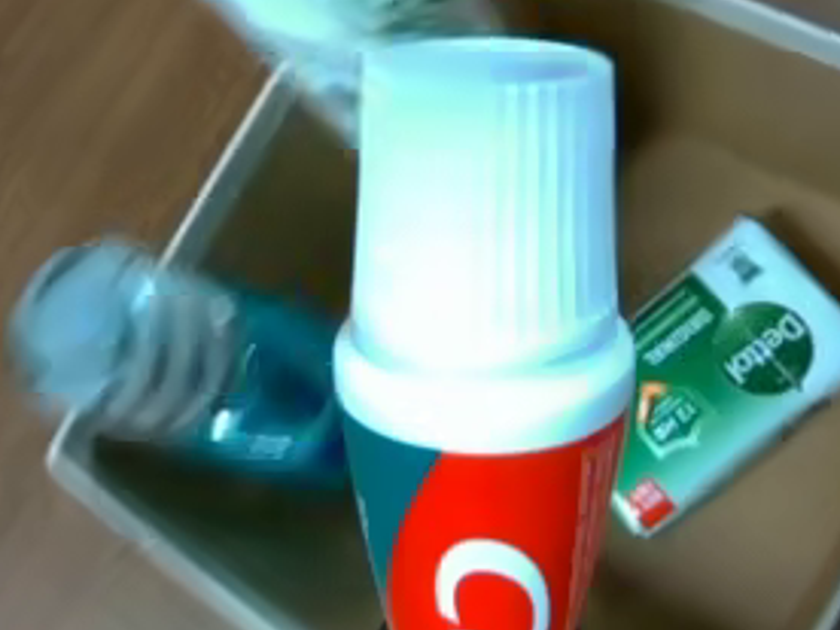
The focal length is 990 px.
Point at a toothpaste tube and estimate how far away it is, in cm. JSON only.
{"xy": [485, 339], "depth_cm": 6.2}
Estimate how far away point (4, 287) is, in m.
0.406
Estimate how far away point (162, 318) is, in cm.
17.9
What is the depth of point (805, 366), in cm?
27.8
